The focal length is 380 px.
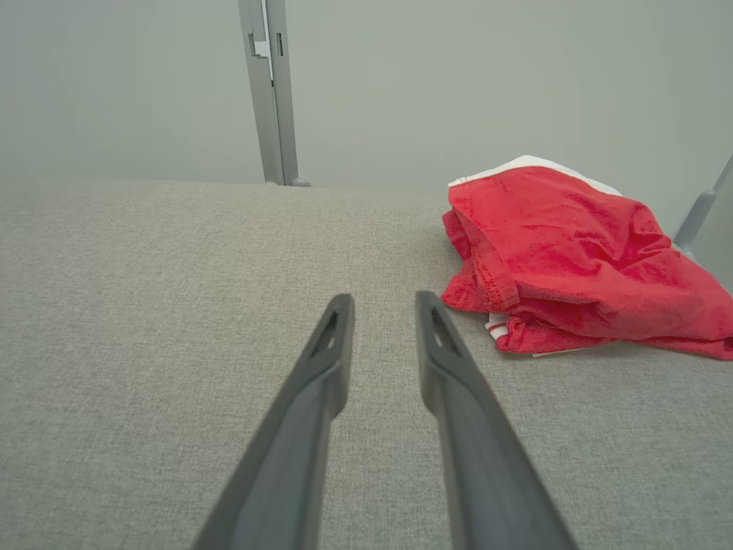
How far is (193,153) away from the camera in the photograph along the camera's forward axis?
0.714 m

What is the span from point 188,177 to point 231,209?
1.418 ft

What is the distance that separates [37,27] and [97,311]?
650 mm

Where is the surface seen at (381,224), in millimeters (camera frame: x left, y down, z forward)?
(-14, -49, 362)

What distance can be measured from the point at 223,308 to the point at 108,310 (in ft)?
0.262

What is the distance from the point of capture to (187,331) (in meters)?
0.244

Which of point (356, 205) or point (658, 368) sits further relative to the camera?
point (356, 205)

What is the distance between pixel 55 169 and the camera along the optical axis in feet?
2.389

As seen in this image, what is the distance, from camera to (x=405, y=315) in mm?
262

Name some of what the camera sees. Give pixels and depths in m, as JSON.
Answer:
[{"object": "garment", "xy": [584, 260], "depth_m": 0.244}]

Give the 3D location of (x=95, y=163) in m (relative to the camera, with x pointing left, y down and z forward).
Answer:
(0.527, -0.217, 0.721)

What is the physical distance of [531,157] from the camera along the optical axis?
31.3cm

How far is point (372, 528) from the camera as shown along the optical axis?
0.167 meters

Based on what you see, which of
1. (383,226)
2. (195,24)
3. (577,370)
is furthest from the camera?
(195,24)

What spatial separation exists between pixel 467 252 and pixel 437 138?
463mm

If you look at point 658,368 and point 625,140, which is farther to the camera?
point 625,140

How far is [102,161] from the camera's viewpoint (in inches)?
28.32

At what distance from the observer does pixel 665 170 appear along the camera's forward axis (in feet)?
2.383
